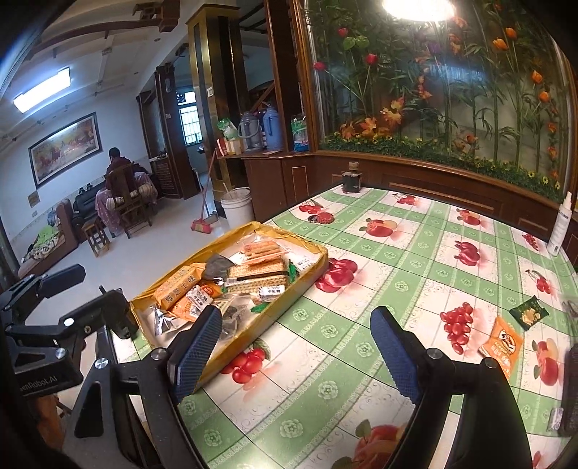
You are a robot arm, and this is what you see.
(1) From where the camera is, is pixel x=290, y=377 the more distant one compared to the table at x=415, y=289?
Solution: No.
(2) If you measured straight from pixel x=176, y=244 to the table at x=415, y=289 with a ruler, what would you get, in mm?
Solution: Looks like 2307 mm.
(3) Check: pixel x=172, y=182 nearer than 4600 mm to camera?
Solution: Yes.
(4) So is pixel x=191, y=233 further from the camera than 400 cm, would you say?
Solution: No.
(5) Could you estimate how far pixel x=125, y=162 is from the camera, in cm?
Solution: It's roughly 213.2 cm from the lens.
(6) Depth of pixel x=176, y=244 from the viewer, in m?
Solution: I'd estimate 2.106 m.
